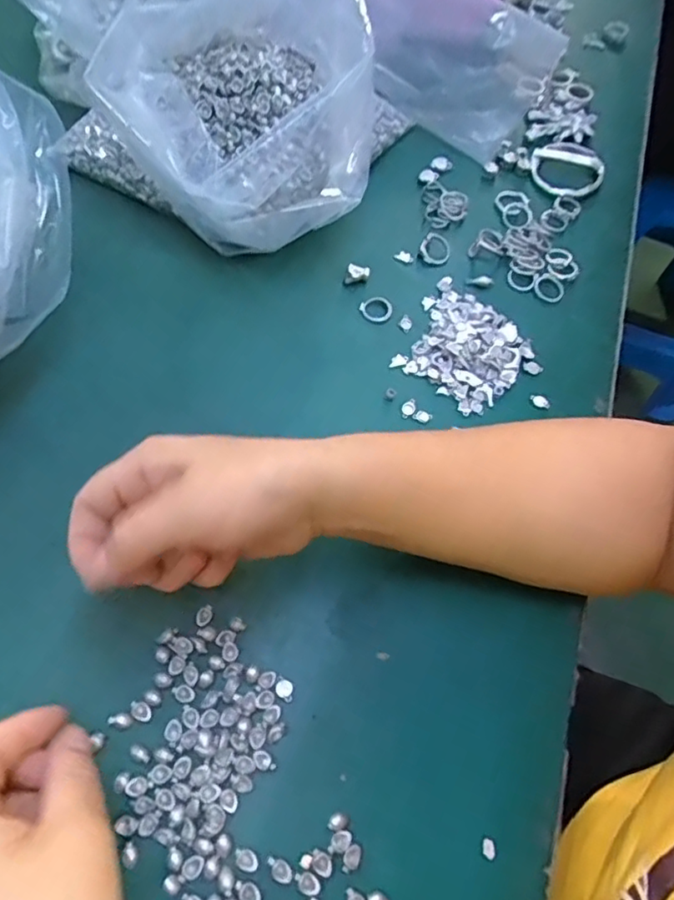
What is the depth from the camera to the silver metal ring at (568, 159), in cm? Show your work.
Opposite edges: (529, 169), (605, 169)
Real size parallel to the image plane ≈ 6.3 cm
Size in pixels = 605 − 529 = 76 px
Focal length ≈ 590 px
Depth = focal length × real size / size in pixels = 590 × 6.3 / 76 = 48.9 cm
